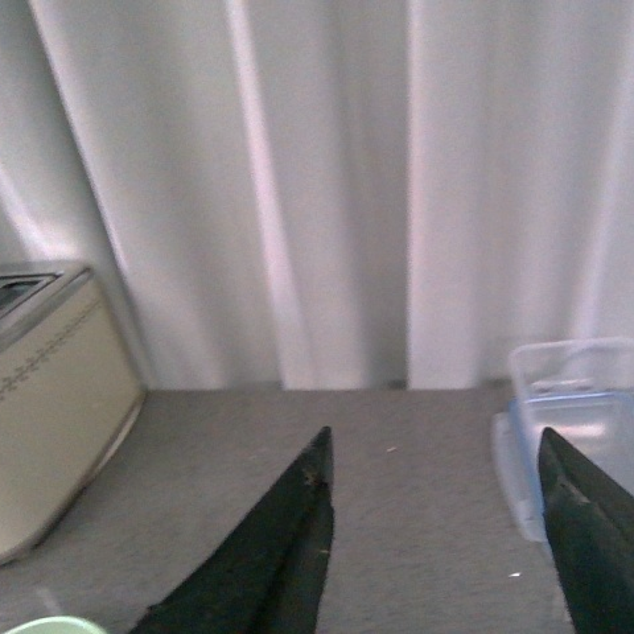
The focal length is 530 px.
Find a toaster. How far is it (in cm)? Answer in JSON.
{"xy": [52, 390], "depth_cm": 44.2}
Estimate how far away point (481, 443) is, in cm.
51.0
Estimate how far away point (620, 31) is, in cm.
40.9
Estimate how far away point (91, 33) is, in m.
0.417
